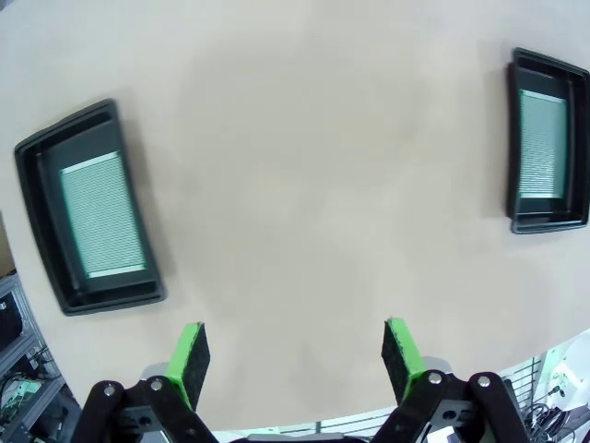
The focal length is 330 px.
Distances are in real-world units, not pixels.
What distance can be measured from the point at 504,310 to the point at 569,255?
123mm

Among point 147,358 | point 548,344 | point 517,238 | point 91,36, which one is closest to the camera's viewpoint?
point 91,36

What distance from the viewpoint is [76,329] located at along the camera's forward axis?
330 mm

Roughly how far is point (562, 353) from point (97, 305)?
0.854 metres

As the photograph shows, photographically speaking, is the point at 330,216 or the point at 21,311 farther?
the point at 21,311

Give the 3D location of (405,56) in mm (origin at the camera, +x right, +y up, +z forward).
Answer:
(102, 157, 270)

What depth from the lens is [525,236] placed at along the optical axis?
0.319 m

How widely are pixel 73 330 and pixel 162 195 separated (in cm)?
21.9

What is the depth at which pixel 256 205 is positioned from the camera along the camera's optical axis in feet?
0.986

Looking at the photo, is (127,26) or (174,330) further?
(174,330)

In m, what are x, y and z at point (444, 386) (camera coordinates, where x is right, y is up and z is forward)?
(0.053, -0.056, 0.100)

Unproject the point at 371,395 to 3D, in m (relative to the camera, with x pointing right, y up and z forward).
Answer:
(0.093, -0.207, 0.363)

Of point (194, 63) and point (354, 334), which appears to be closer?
point (194, 63)

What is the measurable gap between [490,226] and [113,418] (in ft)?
1.181

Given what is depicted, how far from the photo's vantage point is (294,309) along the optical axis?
0.328m

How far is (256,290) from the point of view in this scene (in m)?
0.322

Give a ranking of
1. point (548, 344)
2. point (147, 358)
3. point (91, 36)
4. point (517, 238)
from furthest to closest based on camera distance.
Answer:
point (548, 344)
point (147, 358)
point (517, 238)
point (91, 36)

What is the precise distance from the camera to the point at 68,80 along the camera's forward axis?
0.260 meters

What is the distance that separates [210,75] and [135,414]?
26.6 cm

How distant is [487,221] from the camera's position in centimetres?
31.3

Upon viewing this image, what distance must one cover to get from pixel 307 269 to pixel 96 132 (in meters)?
0.247

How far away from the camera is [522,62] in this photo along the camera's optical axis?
0.835 feet

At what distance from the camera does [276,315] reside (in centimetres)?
32.9
